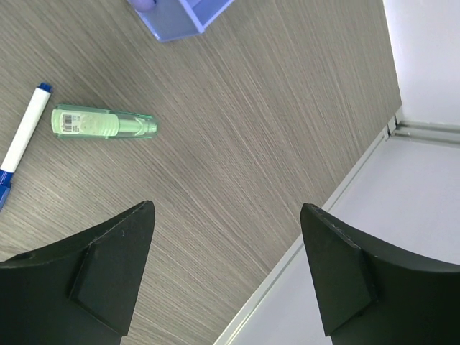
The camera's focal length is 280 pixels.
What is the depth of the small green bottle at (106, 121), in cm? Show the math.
Real span: about 8.4 cm
Opposite edges: (51, 121), (156, 122)
Apparent span = sqrt((156 - 51)^2 + (122 - 121)^2) = 105 px
Depth = focal length * real span / apparent span = 280 * 8.4 / 105 = 22.4 cm
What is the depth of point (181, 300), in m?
0.34
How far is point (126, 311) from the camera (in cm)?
11.1
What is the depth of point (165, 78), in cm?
26.7
